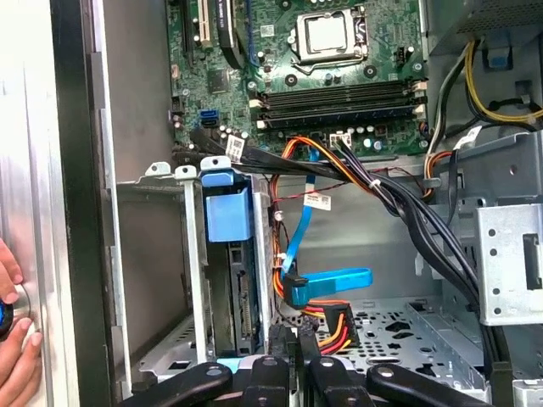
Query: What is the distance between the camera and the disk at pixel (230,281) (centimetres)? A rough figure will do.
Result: 19 cm
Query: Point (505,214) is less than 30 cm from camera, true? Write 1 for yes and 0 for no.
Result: 1
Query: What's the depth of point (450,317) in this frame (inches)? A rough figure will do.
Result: 12 in
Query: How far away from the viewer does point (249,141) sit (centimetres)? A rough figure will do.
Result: 33 cm
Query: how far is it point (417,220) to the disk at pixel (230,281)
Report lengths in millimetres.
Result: 132 mm
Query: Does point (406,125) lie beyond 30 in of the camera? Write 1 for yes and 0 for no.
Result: 0
